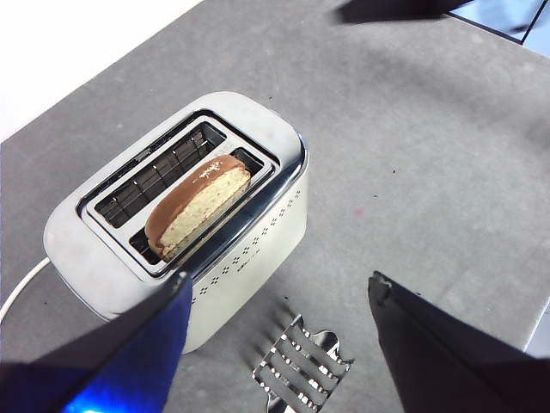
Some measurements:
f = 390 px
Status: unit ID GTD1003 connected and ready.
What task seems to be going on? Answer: Toasting bread
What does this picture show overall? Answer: A white and silver toaster with a piece of bread in one slot sits on a grey surface near a slotted metal utensil, with dark blurry gripper parts at the edge of the view.
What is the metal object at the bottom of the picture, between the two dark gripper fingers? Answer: It is a slotted metal kitchen utensil, like a spatula or turner.
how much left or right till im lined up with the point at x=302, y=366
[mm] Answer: right: 25
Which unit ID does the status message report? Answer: GTD1003
